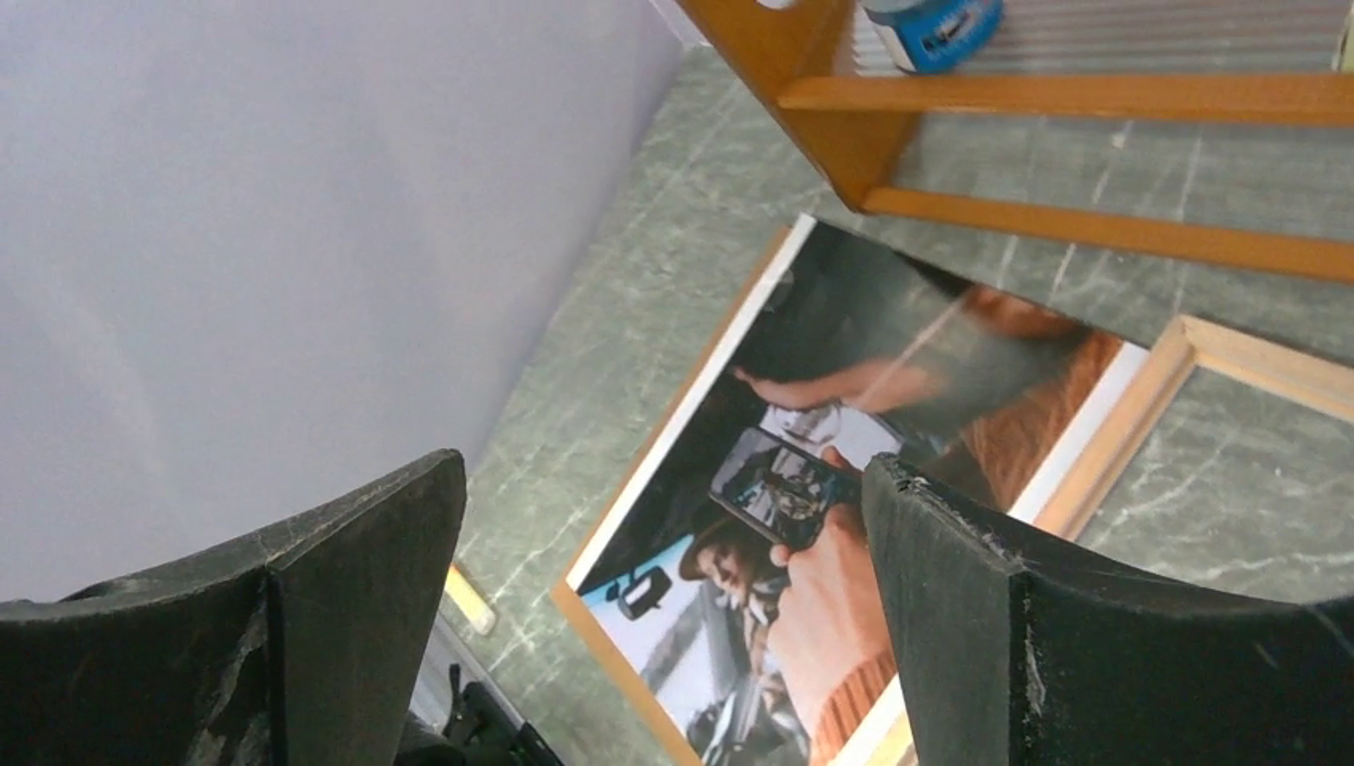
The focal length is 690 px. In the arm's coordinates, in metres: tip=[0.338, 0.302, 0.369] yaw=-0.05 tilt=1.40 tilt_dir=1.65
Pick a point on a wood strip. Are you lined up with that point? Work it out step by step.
Wood strip: pixel (1300, 256)
Going straight down, the gripper lands at: (1051, 638)
Offset right in the image ≈ 0.172 m
Offset up in the image ≈ 0.182 m
Image right, in the arm's axes = (cos(yaw), sin(yaw)) = (cos(-0.05), sin(-0.05)) = (0.999, -0.050)
Image up, in the arm's axes = (-sin(yaw), cos(yaw)) = (0.050, 0.999)
Move = offset right × image right + offset up × image up = 0.172 × (0.999, -0.050) + 0.182 × (0.050, 0.999) = (0.181, 0.173) m
Target = tip + move = (0.338, 0.302) + (0.181, 0.173) = (0.519, 0.475) m
Length of the move = √(0.181² + 0.173²) = 0.250 m
Lined up (within 0.02 m)? 0.250 ≥ 0.02, so no
